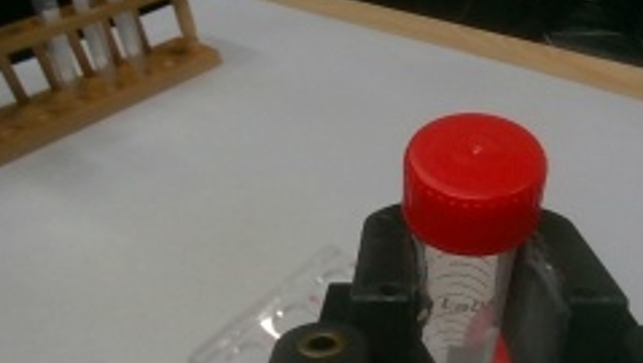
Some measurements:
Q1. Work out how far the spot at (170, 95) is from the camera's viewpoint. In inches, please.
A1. 22.2

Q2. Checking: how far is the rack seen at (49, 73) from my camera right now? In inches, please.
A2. 21.7

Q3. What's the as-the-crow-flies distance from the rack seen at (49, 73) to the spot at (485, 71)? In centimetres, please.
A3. 38.3

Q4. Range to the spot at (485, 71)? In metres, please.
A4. 0.525

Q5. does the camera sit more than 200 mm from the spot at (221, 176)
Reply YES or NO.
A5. YES

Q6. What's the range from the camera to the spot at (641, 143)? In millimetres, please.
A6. 406

